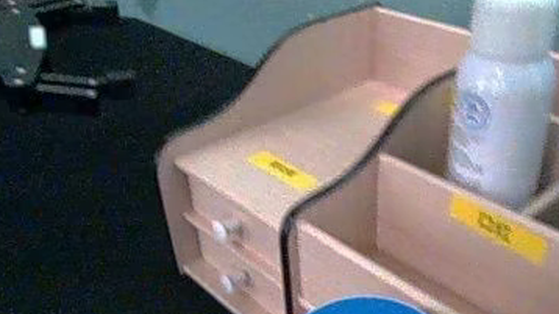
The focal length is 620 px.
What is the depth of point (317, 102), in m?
0.426
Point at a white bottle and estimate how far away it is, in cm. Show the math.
Pixel: (506, 78)
Endpoints: (457, 82), (552, 98)
Size in pixels = sqrt((552 - 457)**2 + (98 - 82)**2) = 96 px
Actual size ~ 4.2 cm
Depth = focal length * actual size / size in pixels = 620 * 4.2 / 96 = 27.1 cm
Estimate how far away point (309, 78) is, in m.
0.415
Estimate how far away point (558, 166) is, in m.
0.311
